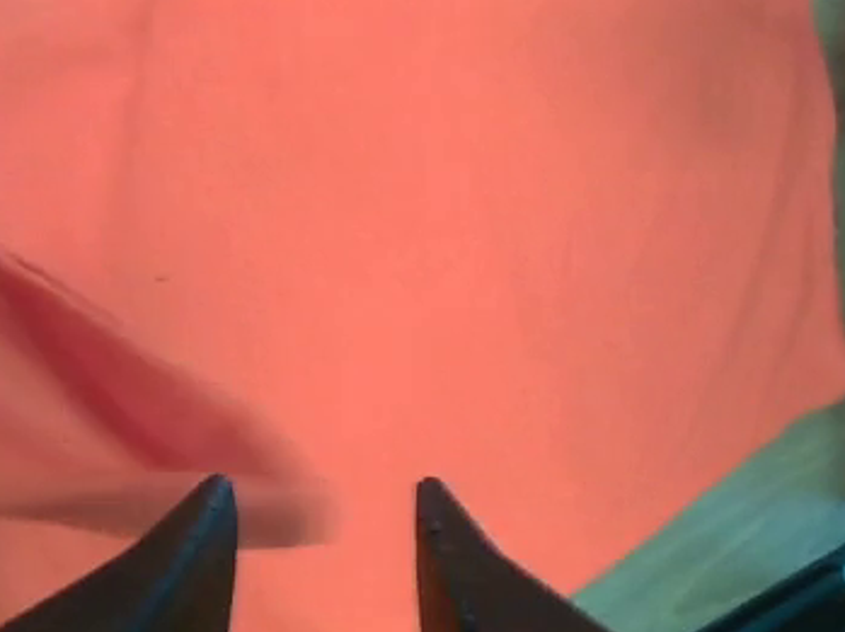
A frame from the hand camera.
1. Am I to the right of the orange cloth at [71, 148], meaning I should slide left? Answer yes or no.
yes
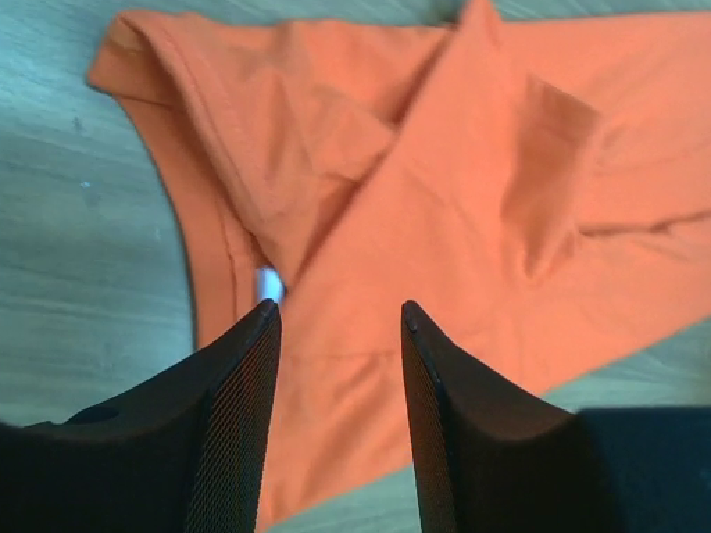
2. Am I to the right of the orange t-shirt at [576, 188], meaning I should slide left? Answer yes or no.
no
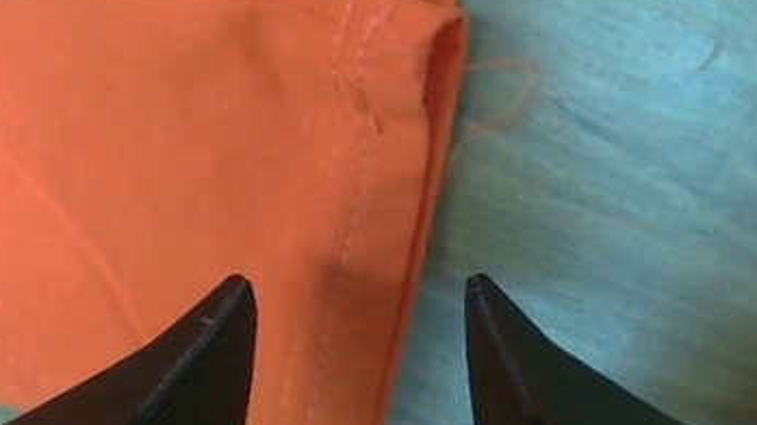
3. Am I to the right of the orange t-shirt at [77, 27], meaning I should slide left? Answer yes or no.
yes
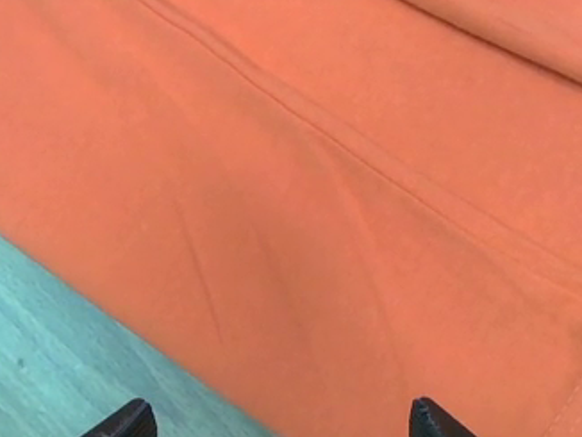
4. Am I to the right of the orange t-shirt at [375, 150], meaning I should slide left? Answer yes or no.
no
